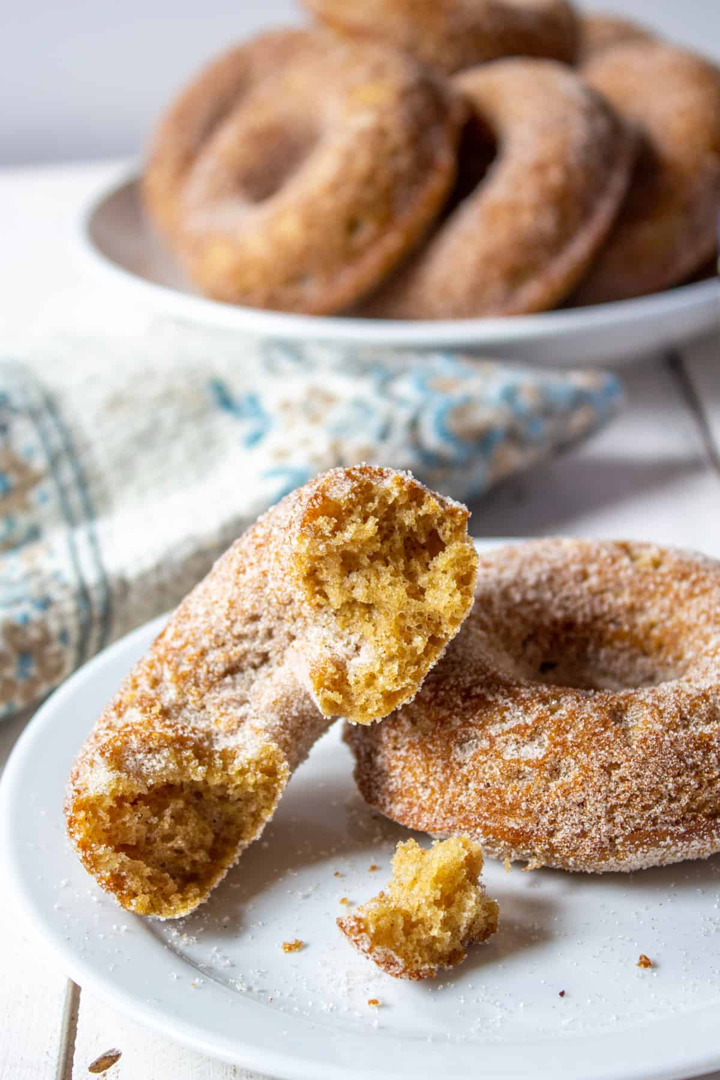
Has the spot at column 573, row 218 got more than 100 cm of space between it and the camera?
no
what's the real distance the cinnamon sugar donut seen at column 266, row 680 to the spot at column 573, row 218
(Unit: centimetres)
19.2 cm
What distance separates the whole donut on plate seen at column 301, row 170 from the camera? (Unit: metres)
0.477 m
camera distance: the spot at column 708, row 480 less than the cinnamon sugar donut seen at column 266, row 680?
no
